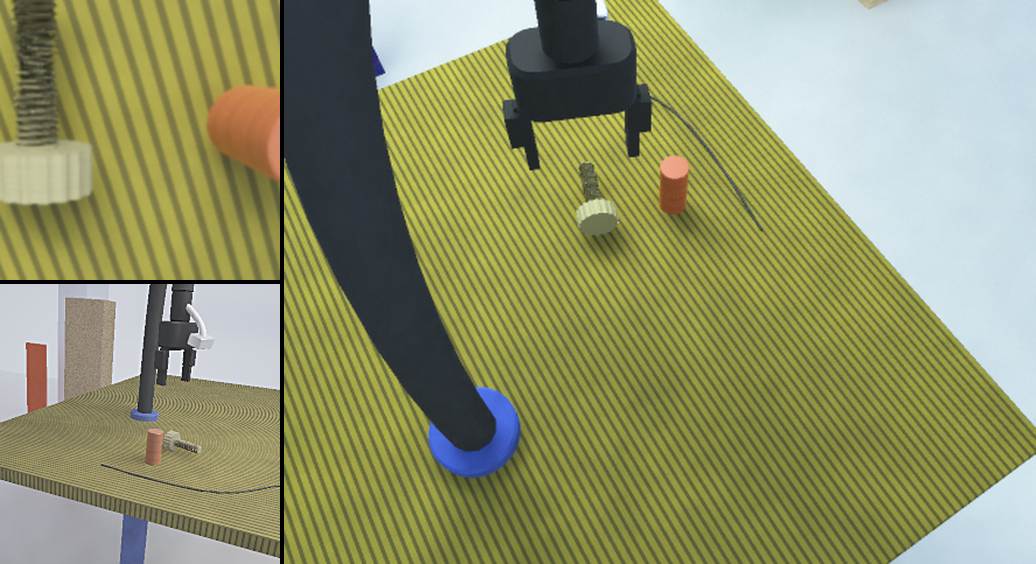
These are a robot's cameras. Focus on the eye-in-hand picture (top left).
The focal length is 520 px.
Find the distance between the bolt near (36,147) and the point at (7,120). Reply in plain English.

Best guess: 3.7 cm.

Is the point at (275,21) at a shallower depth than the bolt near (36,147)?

No

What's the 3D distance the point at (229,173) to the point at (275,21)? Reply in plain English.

~7.1 cm

